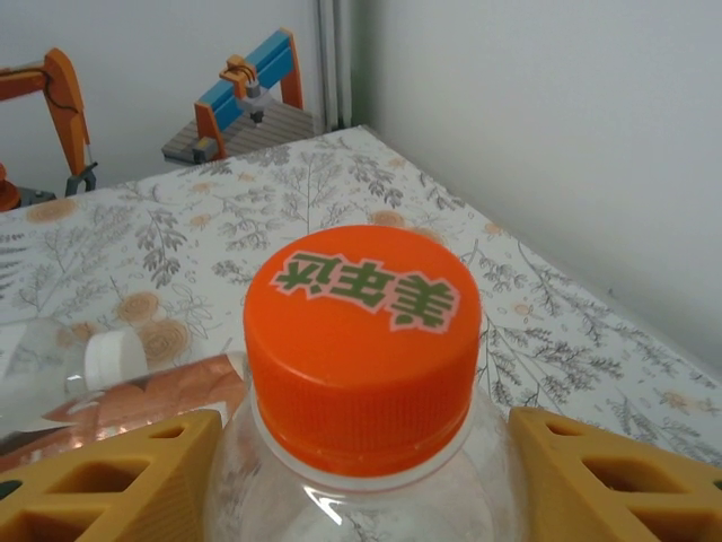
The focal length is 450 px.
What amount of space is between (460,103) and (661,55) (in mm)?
199

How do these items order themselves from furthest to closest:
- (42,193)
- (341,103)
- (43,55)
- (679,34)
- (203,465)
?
(341,103) > (42,193) > (43,55) > (679,34) > (203,465)

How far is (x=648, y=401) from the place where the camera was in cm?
24.4

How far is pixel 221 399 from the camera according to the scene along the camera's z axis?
6.89 inches

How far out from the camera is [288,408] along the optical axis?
52 millimetres

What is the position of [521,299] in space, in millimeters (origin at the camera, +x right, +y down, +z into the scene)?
(110, 21, 306)

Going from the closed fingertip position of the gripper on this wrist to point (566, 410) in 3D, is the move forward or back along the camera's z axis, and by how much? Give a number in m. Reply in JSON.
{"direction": "forward", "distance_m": 0.147}

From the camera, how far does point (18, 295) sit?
316 mm

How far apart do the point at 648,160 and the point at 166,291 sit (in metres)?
0.34

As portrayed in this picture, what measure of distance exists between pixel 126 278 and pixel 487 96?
0.34 metres

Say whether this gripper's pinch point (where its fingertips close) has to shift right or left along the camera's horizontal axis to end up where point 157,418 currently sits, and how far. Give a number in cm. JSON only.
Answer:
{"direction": "left", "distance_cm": 8.1}

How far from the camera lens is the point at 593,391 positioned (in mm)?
250

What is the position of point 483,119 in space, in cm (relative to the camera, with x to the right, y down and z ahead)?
(11.6, -14.4, 42.3)

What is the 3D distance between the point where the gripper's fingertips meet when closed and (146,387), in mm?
129

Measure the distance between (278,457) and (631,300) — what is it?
0.35 meters

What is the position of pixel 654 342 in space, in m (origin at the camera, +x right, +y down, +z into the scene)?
(0.183, 0.045, 0.276)

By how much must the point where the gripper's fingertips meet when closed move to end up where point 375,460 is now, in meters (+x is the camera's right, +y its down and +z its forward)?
(0.001, -0.011, -0.039)

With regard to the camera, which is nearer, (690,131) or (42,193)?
(690,131)

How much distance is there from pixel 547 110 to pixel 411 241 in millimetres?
344

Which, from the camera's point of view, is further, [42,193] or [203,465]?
[42,193]

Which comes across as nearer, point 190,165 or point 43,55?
point 43,55

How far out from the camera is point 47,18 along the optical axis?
0.40 meters

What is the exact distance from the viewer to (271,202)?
405 mm

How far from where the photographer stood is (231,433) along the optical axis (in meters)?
0.08

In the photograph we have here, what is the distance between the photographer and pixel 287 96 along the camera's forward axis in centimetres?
55.0

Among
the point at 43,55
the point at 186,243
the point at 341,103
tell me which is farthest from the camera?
the point at 341,103

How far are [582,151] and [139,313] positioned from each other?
0.34 m
